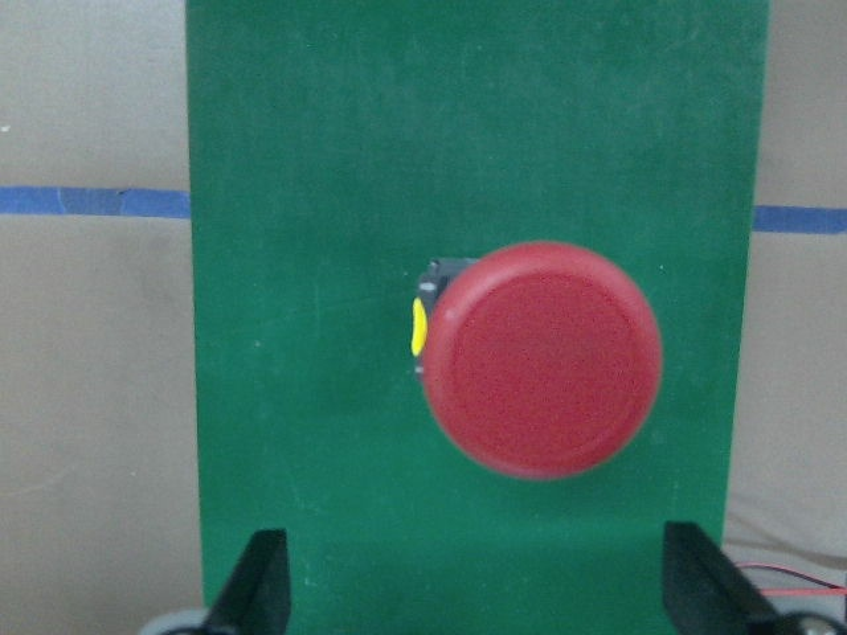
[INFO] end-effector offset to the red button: right by 0.014 m / up by 0.051 m / back by 0.017 m
